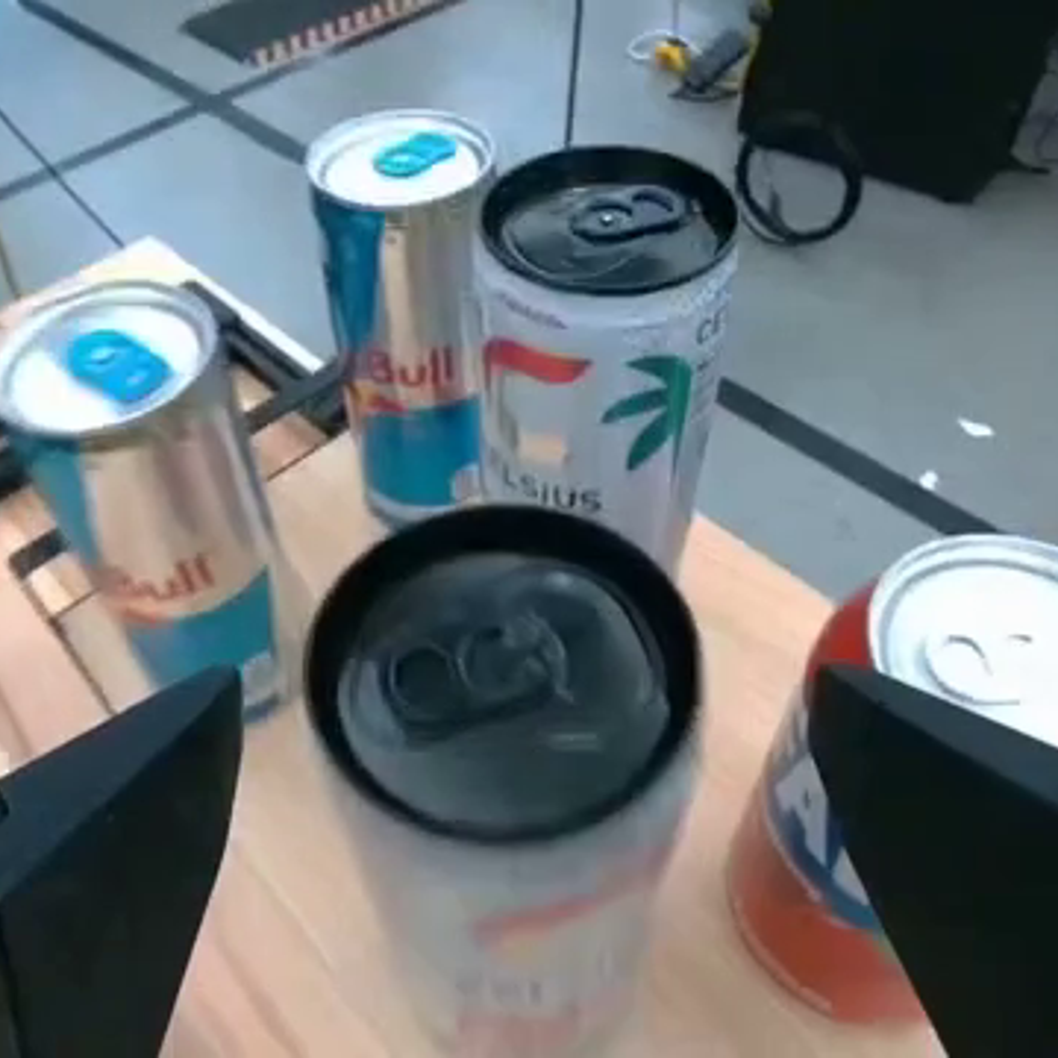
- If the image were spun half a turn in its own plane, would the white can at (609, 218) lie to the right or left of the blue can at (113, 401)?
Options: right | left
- left
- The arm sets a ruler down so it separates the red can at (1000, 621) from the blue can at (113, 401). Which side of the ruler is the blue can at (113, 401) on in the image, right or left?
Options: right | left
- left
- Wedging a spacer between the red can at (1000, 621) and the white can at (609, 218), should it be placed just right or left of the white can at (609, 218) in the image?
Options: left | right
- right
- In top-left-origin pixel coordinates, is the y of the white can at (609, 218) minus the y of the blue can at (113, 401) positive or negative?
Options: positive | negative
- negative
